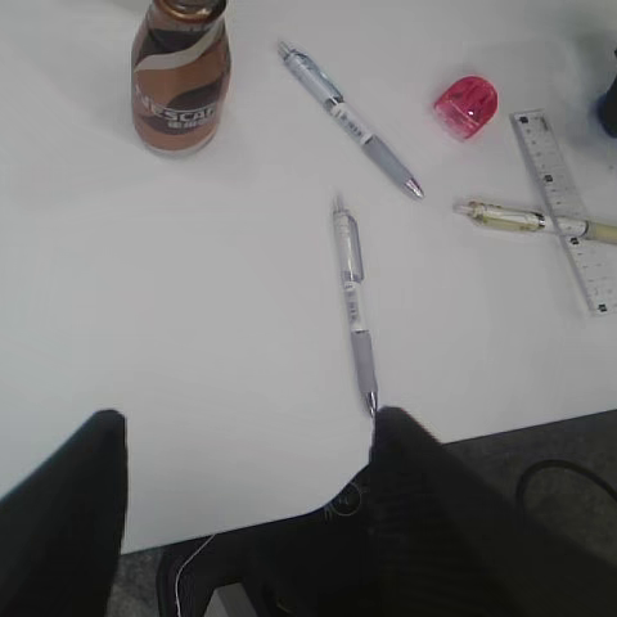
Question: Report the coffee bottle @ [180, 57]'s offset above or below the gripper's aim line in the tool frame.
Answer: 66 millimetres up.

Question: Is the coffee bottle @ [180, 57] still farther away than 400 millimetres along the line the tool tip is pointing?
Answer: No.

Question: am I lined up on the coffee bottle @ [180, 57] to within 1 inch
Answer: No.

